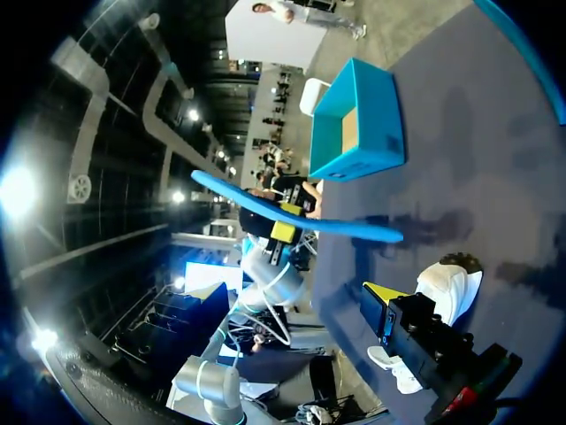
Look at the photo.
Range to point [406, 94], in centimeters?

~34.3 centimeters

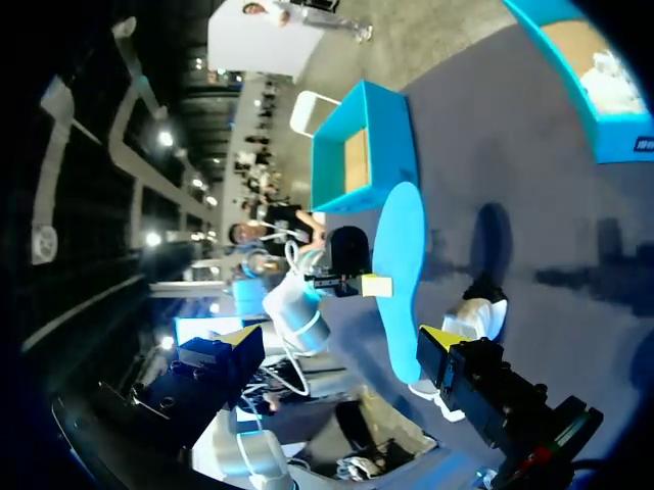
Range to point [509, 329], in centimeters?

~27.6 centimeters

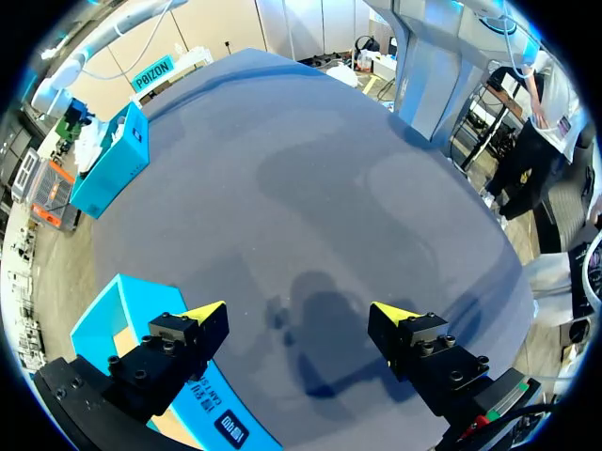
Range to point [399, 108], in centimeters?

~65.7 centimeters

